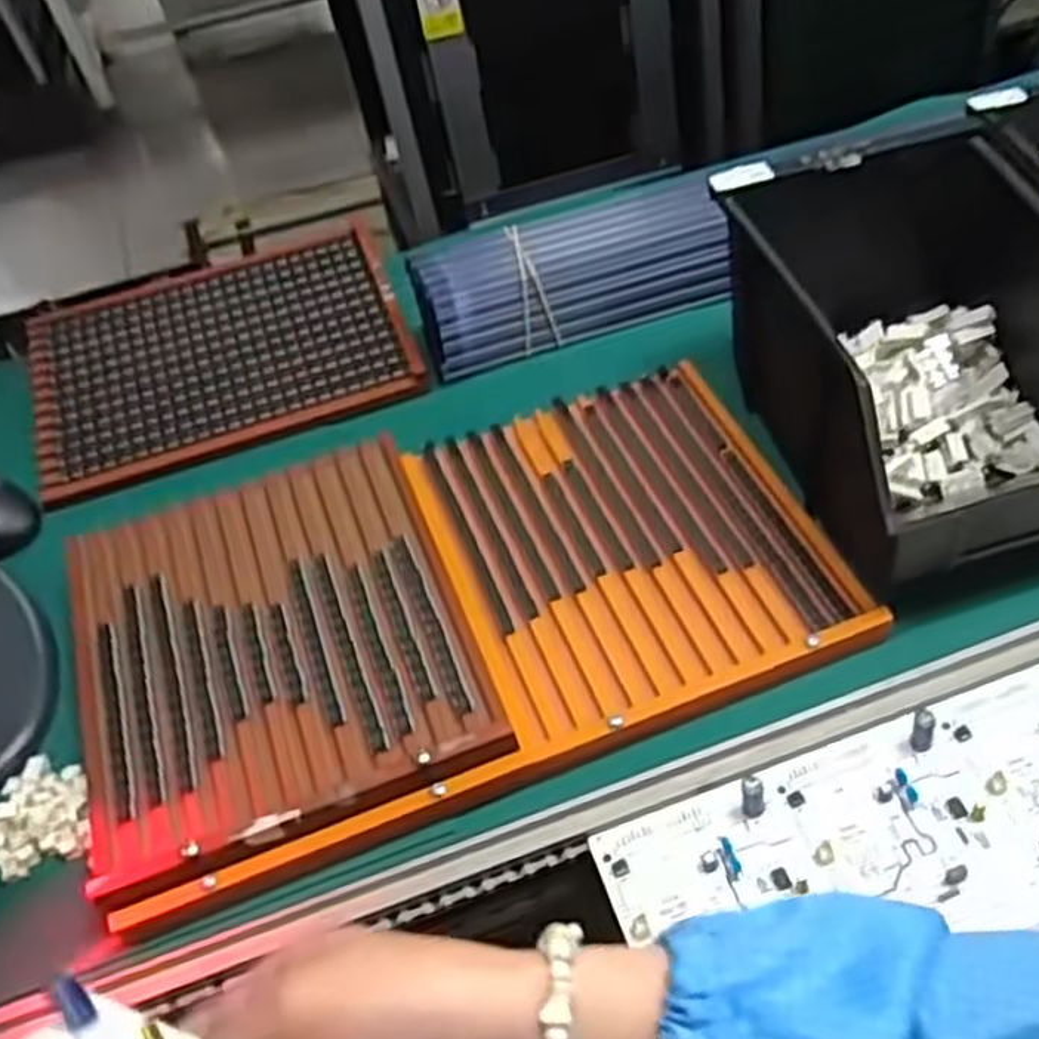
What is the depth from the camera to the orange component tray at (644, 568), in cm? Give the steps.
Edges: (501, 766), (886, 632)
Real size across the view ≈ 21.4 cm
Size in pixels = sqrt((886 - 501)^2 + (766 - 632)^2) = 408 px
Focal length ≈ 1040 px
Distance = focal length * real size / size in pixels = 1040 * 21.4 / 408 = 54.5 cm
